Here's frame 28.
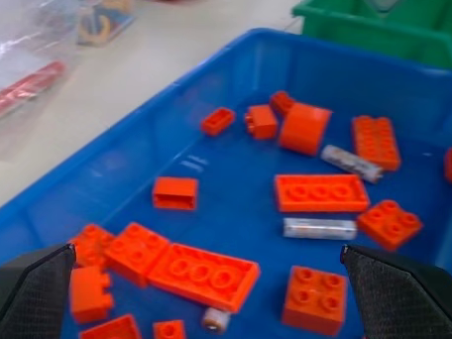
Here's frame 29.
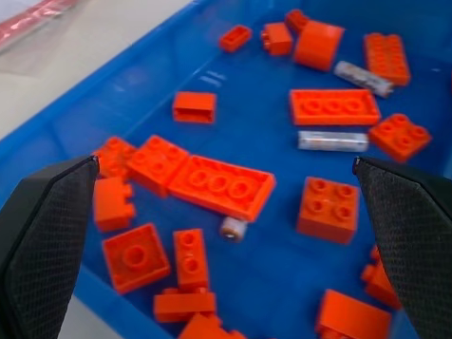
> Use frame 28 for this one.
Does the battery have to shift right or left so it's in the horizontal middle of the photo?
left
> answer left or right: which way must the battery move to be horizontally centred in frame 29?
left
